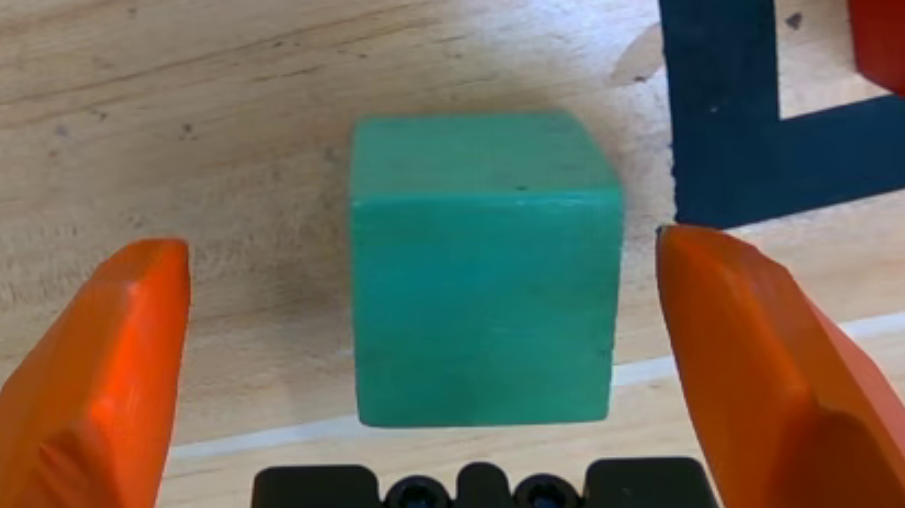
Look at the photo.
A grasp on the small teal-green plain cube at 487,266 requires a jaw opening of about 4.0 centimetres.
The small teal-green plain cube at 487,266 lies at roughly 12.7 centimetres from the camera.
